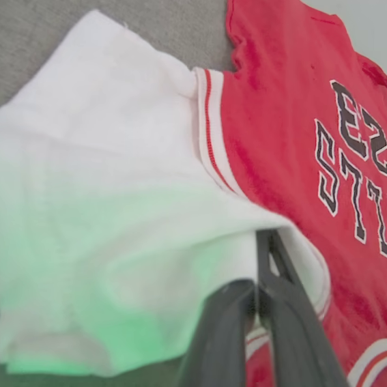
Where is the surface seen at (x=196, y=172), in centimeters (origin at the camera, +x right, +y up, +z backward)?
(0.1, 0.9, -14.7)

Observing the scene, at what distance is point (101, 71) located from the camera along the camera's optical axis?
138mm

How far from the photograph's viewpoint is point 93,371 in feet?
0.35

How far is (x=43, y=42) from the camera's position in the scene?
137mm

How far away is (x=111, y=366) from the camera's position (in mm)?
108

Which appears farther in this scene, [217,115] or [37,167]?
[217,115]

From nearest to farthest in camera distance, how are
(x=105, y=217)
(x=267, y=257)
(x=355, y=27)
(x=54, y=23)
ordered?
(x=267, y=257), (x=105, y=217), (x=54, y=23), (x=355, y=27)

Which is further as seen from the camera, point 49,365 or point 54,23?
point 54,23

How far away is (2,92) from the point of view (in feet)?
0.41

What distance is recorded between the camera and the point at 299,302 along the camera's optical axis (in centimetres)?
7.0

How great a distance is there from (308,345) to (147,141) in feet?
0.33

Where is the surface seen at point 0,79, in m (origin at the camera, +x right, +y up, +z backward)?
(-0.064, 0.039, -0.125)

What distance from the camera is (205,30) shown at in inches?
7.68

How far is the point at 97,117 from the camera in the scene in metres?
0.13

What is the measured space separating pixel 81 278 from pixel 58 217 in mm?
19

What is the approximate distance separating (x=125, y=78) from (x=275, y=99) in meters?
0.09

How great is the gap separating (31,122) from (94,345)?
7.1 centimetres

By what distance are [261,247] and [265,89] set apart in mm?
128

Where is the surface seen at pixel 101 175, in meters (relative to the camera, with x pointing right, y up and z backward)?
(-0.028, 0.006, -0.114)

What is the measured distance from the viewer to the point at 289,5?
22.9cm

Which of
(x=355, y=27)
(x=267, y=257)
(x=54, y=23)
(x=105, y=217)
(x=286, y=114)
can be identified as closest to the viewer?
(x=267, y=257)

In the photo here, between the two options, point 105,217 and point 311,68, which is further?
point 311,68

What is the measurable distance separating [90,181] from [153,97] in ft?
0.17
